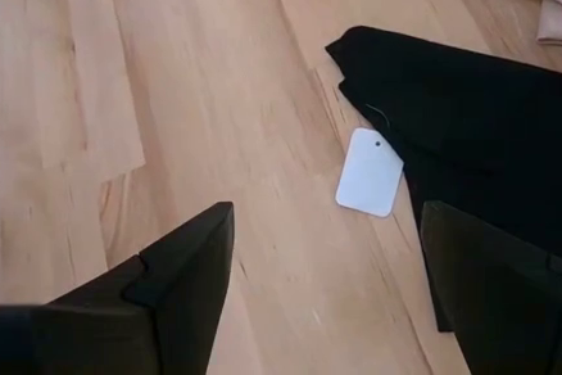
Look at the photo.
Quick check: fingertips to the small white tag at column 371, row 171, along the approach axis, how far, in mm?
About 146 mm.
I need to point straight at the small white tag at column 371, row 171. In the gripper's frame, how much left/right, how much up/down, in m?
Right by 0.037 m, then down by 0.051 m.
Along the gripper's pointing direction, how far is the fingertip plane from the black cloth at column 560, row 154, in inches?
About 4.7 in.
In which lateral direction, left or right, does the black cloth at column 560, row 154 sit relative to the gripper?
Right.
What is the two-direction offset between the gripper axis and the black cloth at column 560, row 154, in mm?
Right by 137 mm, then down by 29 mm.
